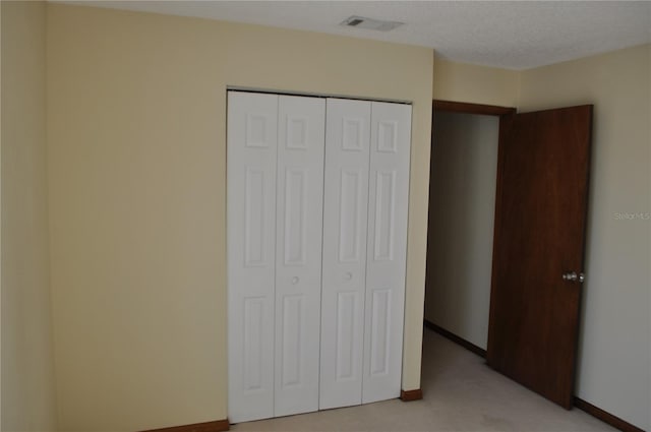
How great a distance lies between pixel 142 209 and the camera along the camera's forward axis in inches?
112

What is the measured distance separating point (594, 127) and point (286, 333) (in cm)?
243

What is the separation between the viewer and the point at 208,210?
2967 mm

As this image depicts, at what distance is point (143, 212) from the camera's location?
2846 millimetres

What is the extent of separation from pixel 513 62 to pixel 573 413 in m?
2.45

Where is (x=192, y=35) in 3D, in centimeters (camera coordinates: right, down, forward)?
(-73, -100, 285)

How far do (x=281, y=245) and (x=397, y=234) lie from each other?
80 cm

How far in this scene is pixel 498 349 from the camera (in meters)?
4.12

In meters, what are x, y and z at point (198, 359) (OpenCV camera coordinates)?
(-0.74, 0.84, 3.04)

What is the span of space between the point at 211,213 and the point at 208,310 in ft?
1.86

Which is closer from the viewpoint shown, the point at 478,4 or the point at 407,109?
the point at 478,4

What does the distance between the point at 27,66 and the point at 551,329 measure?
3.48 m

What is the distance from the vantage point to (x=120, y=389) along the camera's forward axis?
2.89 metres

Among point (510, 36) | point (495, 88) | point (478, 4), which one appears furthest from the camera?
point (495, 88)

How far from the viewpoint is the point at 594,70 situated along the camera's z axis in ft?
11.2

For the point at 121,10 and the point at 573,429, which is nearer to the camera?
the point at 121,10

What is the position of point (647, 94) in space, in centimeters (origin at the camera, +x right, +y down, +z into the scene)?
(192, -73, 309)

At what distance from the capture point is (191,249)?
2959 mm

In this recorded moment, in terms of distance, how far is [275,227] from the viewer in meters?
3.14

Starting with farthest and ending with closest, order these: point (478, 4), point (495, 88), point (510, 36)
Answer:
1. point (495, 88)
2. point (510, 36)
3. point (478, 4)

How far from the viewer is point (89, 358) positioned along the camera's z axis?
9.25 ft

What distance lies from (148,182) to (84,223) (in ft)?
1.27

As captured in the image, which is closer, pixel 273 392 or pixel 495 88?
pixel 273 392
